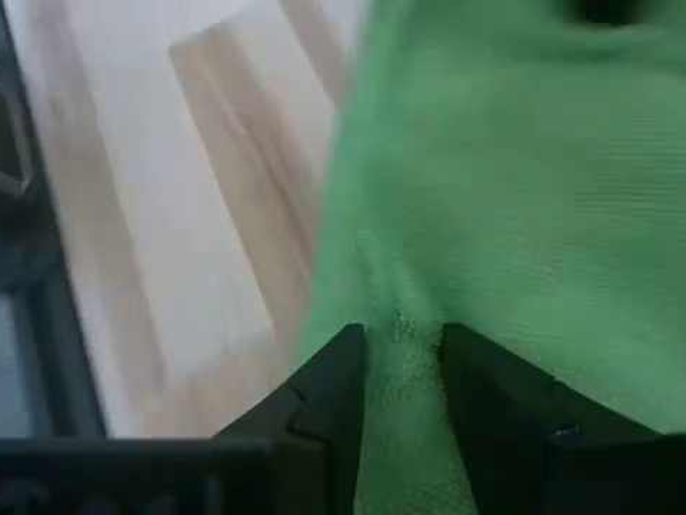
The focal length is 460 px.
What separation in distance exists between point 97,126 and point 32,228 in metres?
0.04

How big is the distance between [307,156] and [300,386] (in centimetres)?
9.0

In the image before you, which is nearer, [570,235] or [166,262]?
[570,235]

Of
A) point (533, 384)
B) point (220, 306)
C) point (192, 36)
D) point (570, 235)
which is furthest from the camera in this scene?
point (192, 36)

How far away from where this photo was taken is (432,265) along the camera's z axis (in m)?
0.12

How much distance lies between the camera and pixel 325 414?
0.208 ft

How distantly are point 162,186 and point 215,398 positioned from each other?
0.07m

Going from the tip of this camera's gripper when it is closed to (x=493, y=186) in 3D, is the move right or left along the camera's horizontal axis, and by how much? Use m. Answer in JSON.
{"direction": "right", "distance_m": 0.026}

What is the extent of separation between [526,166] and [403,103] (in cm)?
4.0

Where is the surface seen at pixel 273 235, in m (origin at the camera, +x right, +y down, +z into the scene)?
(-0.021, -0.007, 0.139)

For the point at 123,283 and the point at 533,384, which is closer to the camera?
the point at 533,384

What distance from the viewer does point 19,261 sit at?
0.15 m

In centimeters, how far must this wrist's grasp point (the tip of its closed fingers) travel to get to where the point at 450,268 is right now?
2.2

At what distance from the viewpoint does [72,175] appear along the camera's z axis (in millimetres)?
161

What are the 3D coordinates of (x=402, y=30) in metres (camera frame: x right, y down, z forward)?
(0.018, -0.070, 0.142)

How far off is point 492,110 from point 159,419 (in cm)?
12.7

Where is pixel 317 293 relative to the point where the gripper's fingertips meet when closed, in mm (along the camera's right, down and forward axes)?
(-21, -10, 13)

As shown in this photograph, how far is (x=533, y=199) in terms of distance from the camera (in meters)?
0.12

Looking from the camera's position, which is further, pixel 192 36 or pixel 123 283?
pixel 192 36

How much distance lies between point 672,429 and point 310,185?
0.11 metres

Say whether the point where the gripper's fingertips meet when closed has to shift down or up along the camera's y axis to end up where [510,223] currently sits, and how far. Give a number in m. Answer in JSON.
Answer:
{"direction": "up", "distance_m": 0.028}

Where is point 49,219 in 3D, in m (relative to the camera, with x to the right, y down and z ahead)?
(-0.096, -0.012, 0.154)

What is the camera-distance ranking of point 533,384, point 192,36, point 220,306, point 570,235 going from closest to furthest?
1. point 533,384
2. point 570,235
3. point 220,306
4. point 192,36

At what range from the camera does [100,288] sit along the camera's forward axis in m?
0.15

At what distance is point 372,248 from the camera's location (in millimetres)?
121

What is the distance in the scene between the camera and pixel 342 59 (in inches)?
6.05

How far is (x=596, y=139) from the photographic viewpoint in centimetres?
12.0
